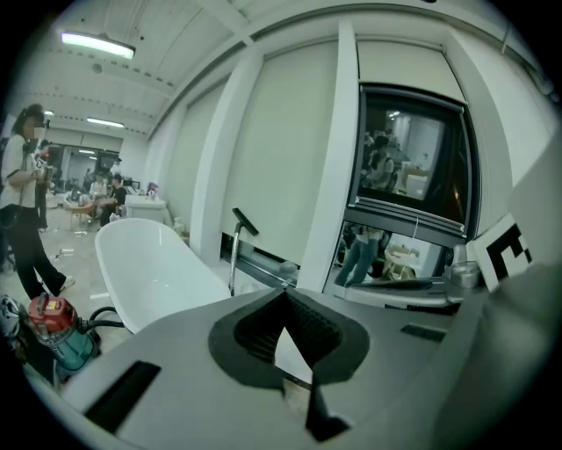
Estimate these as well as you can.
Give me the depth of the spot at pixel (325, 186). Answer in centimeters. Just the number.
44.9
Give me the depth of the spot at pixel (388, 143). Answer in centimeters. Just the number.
55.9
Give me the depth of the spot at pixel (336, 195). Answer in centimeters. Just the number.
43.1
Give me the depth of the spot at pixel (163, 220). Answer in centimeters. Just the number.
137.1
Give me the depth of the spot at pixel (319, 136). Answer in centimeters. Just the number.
63.4
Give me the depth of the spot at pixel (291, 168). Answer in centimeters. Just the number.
72.0
